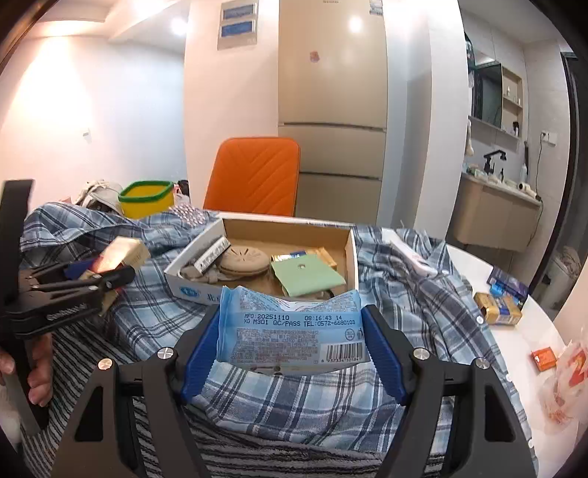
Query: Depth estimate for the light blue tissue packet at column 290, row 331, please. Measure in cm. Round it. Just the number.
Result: 10
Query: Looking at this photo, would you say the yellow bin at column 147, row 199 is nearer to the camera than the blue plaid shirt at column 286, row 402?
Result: No
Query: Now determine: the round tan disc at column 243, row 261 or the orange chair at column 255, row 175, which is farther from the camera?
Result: orange chair
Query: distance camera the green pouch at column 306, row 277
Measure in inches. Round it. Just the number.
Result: 11
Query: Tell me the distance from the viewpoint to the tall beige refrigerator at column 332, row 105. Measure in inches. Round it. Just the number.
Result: 36
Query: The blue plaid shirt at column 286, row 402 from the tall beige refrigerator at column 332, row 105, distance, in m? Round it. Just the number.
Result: 1.09
